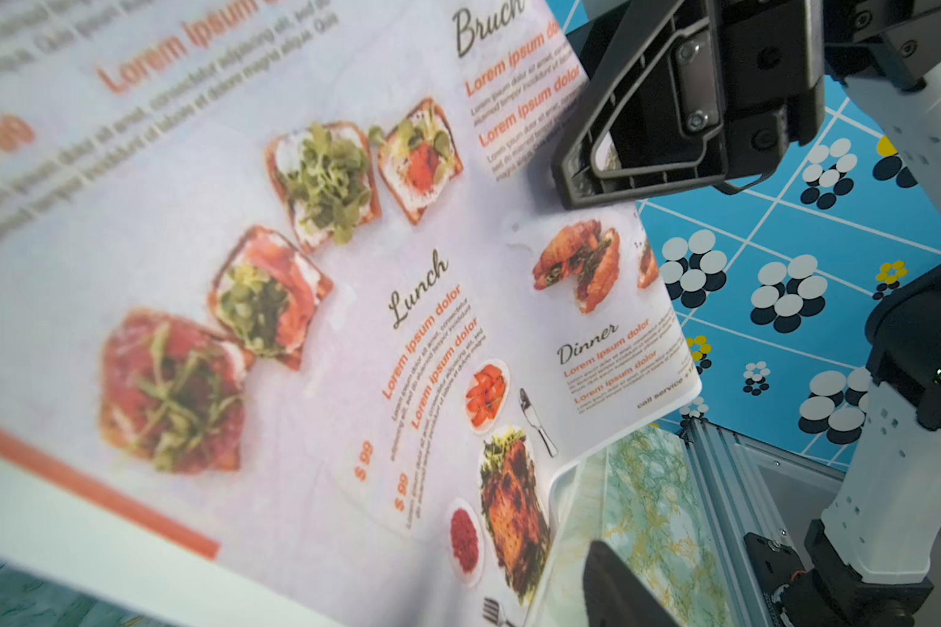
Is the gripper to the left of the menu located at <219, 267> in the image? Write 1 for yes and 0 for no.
0
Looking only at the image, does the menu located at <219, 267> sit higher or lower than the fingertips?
In the image, the menu located at <219, 267> appears higher than the fingertips.
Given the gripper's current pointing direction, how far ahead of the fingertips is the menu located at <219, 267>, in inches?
0.3 in in the pointing direction.
